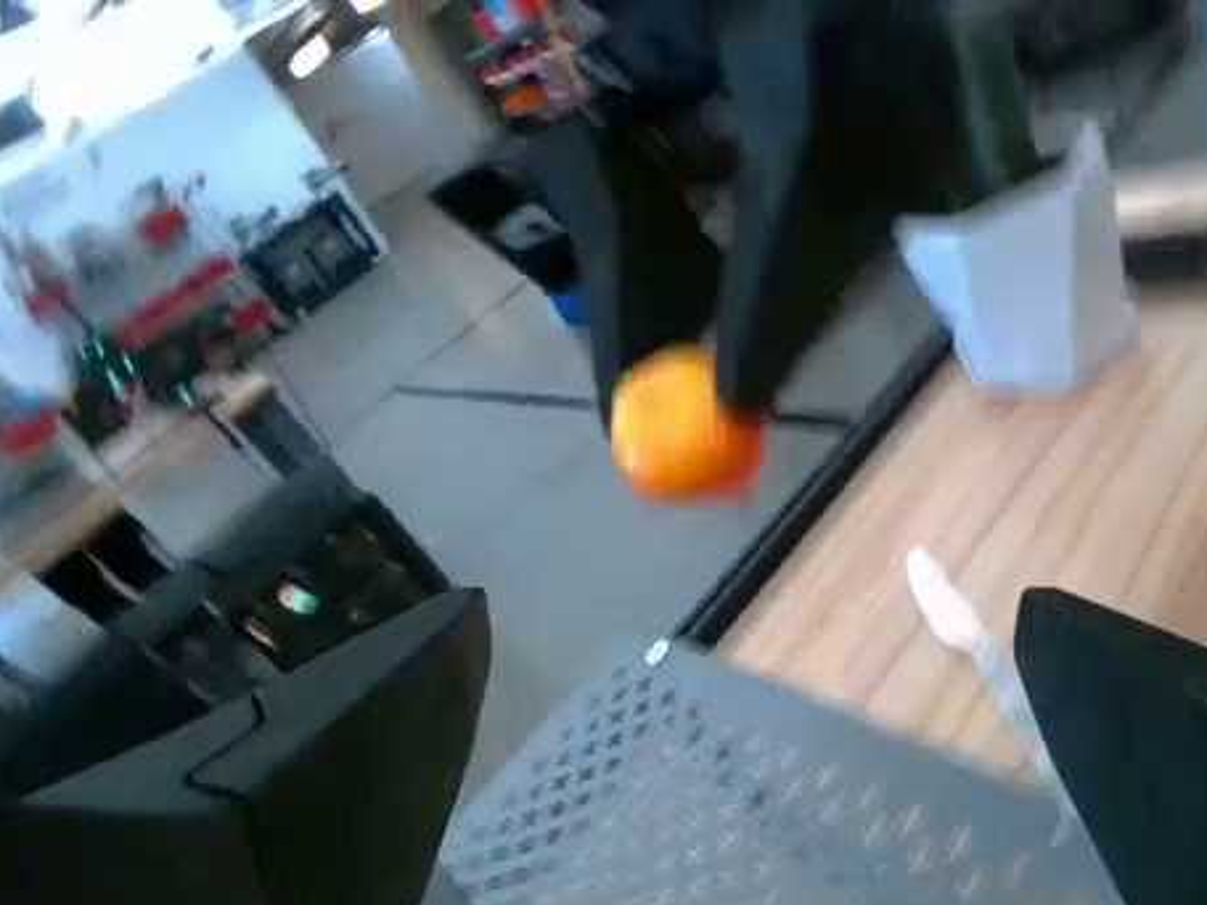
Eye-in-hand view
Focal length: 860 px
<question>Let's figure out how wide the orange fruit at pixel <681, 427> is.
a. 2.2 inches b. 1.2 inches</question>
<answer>b</answer>
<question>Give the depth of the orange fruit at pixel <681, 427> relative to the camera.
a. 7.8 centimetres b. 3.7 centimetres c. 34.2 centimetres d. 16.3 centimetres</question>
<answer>d</answer>
